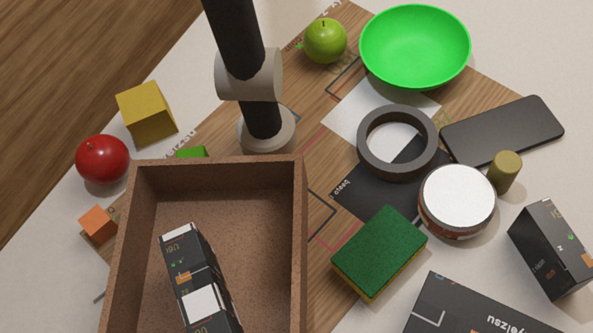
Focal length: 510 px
* **depth at the sponge at pixel <378, 252> (cm):** 55
* **the surface at <156, 253> depth (from camera) (cm):** 61
* **measured depth of the box at pixel <551, 250> (cm):** 50
